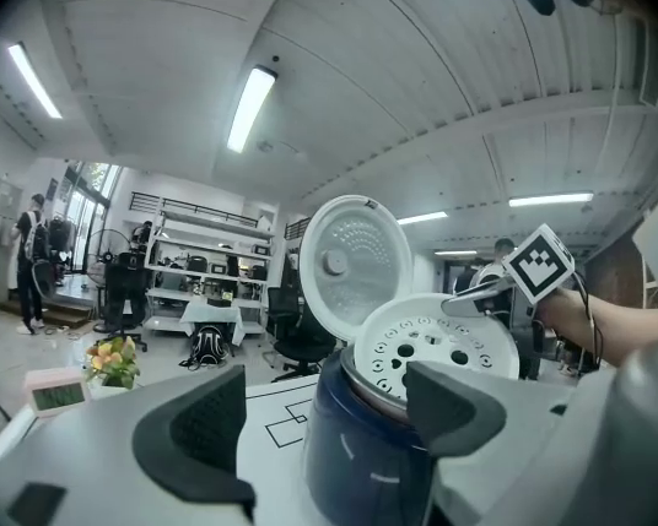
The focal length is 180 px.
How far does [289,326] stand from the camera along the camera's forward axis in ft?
6.706

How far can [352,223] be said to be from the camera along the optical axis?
1.108 feet

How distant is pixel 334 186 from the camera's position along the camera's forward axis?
3.279 m

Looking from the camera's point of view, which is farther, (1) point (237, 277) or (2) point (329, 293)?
(1) point (237, 277)

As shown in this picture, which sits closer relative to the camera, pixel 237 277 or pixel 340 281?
pixel 340 281

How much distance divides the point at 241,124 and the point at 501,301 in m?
2.251

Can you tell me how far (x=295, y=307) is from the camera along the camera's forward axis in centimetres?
254.2

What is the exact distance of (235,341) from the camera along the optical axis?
6.797 feet

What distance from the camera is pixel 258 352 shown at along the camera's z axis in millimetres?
2397

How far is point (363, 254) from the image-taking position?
34.8cm

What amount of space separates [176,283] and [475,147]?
5121 millimetres

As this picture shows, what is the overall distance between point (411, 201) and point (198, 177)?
4.079m

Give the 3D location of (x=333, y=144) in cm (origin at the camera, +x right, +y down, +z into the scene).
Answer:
(5.6, -158.9, 225.2)

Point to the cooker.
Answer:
(361, 457)

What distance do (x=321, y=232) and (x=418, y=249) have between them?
5.565m

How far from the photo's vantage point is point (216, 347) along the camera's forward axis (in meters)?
1.784

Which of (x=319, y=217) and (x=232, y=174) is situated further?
(x=232, y=174)

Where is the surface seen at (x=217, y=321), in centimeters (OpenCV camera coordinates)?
(-138.9, 72.0, 203.0)

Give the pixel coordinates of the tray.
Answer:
(437, 347)
